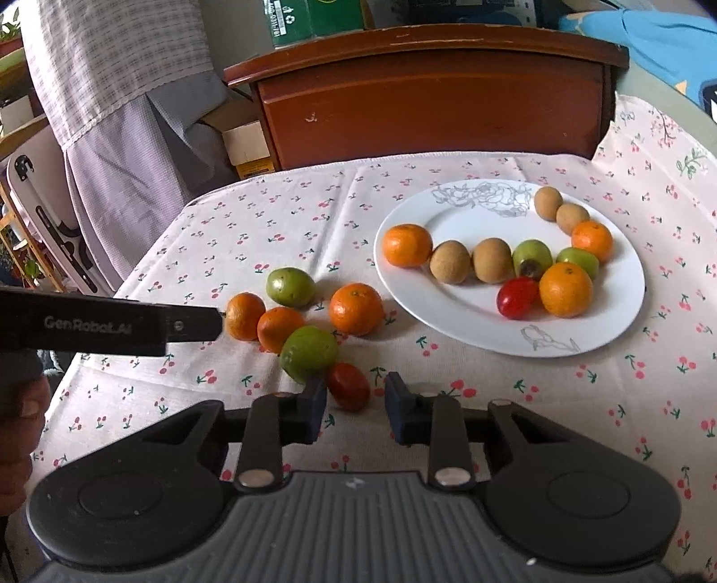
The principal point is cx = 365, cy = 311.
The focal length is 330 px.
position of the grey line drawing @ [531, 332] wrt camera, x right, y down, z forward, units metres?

(0.096, 0.017, 0.162)

